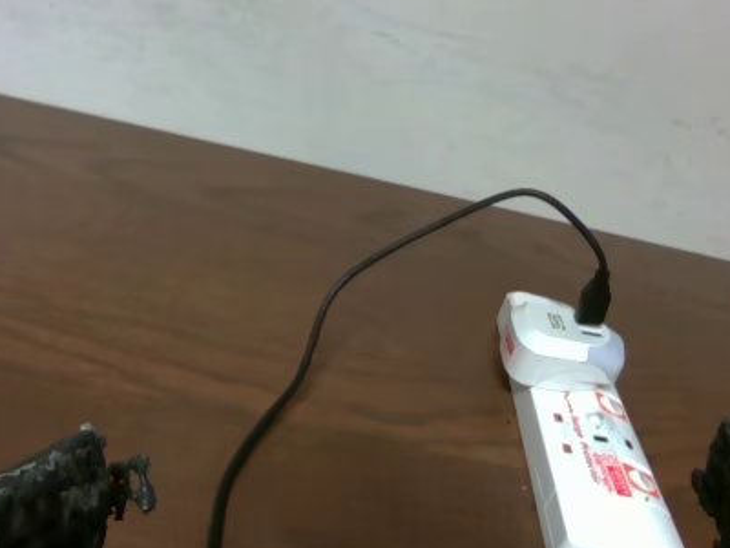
Camera-to-point at x=586, y=386 range? Give it in cm.
Answer: Roughly 34.8 cm
Distance of the point at x=68, y=373 from the lens? Give it in cm.
Answer: Roughly 32.0 cm
I'd like the distance from the camera to the point at x=694, y=4. Give it in cm.
Answer: Roughly 51.0 cm
Can you tell how far the point at x=389, y=81 is from the camera? Give it in cm.
Answer: Roughly 57.3 cm
How far is the point at x=358, y=223 from me, looking through this camera? Give it in cm.
Answer: Roughly 52.7 cm
